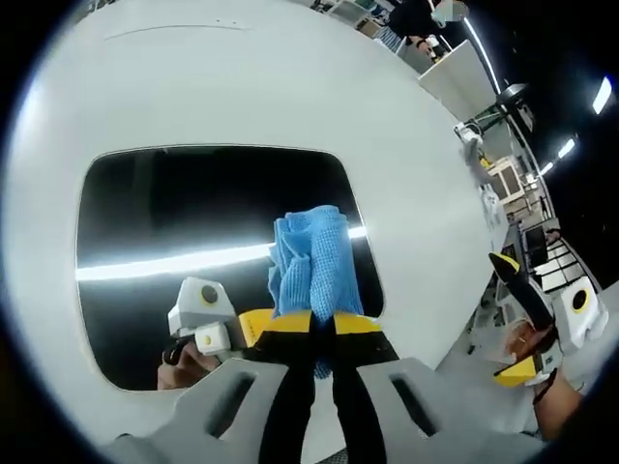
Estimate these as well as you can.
- Report the point-to-point distance between the crumpled blue cleaning cloth @ (311, 263) and point (421, 348). Report lengths in cm. Number only.
= 17.4
- Please tell me the depth of point (354, 210) as seen from the camera. Report lengths in cm. Number only.
= 18.4
- Is point (181, 275) less than 20 cm from the camera? (yes/no)
= Yes.
